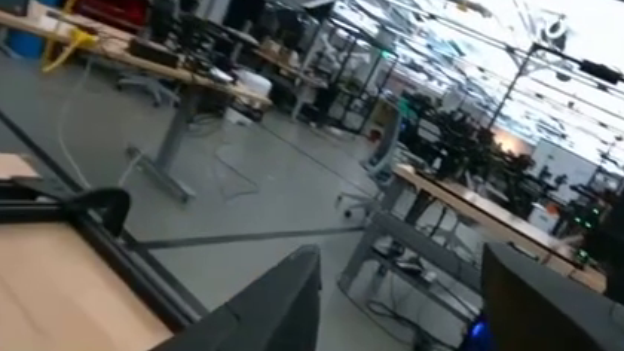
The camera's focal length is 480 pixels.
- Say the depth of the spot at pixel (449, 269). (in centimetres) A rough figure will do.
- About 253 centimetres.
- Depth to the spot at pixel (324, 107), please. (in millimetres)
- About 5637 millimetres.
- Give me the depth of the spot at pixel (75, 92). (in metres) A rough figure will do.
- About 3.88 metres.
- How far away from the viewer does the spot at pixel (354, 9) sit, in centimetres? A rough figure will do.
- About 543 centimetres.
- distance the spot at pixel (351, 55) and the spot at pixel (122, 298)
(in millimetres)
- About 5227 millimetres.
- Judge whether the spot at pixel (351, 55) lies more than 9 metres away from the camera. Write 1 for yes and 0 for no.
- 0
